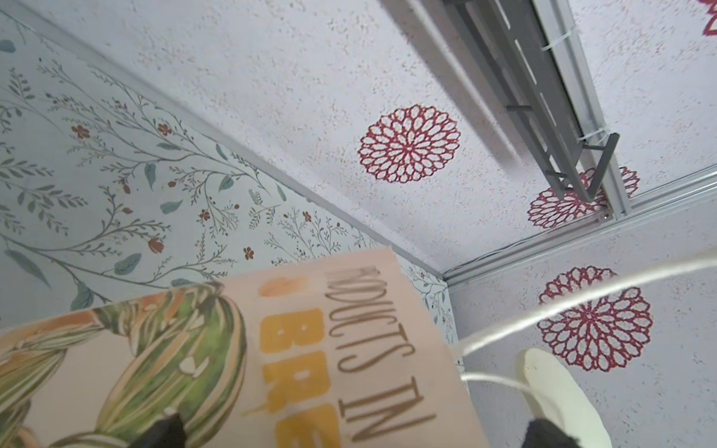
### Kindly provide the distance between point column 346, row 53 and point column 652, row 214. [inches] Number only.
28.2

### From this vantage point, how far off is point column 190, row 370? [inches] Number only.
4.4

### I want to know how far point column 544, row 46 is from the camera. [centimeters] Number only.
44.6

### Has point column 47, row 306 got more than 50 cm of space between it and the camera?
no

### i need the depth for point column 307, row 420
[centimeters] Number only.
9.7

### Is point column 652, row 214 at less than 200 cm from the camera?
yes

